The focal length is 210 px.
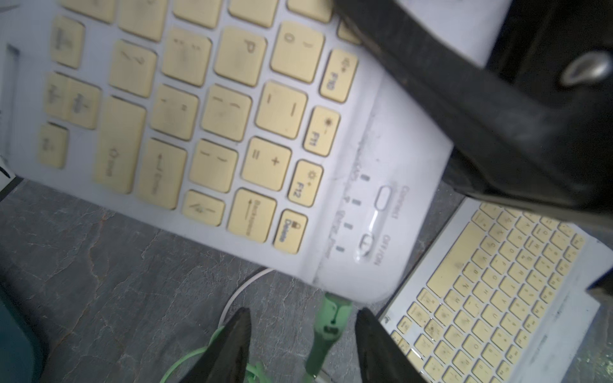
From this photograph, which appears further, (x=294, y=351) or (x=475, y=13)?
(x=294, y=351)

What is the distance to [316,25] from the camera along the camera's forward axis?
64 mm

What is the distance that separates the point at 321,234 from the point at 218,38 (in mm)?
66

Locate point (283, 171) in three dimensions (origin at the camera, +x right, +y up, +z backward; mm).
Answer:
(-7, 7, -70)

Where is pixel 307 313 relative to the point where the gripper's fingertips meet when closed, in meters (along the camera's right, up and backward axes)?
(0.003, -0.063, -0.122)

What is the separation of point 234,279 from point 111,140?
18.5 cm

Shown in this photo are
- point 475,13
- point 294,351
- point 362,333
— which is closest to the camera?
point 475,13

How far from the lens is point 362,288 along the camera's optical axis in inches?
2.88

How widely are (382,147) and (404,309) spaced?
20.5 cm

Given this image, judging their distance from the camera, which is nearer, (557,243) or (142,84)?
(142,84)

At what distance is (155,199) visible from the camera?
2.91 inches

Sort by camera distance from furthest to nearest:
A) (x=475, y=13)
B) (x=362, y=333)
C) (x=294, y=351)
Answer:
(x=294, y=351) → (x=362, y=333) → (x=475, y=13)

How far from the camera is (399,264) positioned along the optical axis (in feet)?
0.235

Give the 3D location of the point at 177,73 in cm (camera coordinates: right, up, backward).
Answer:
(-4.0, 3.6, -6.7)

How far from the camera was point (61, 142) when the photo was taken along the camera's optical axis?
0.073 meters

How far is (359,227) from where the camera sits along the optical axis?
0.231ft

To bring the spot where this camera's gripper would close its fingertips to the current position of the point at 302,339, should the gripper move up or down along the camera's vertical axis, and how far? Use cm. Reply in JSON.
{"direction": "down", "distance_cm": 8.4}

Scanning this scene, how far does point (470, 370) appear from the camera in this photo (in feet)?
0.654

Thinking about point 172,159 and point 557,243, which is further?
point 557,243

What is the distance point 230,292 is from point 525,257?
1.020 ft

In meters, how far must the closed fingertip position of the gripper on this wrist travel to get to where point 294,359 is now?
0.151

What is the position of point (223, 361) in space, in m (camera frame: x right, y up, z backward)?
(-0.025, -0.048, -0.065)

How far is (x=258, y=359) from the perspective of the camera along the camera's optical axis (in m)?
0.208

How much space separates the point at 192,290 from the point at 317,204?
217mm

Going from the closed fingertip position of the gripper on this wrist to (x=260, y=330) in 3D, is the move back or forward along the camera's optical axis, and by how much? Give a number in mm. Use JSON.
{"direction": "forward", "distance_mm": 119}

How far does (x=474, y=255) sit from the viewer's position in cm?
22.3
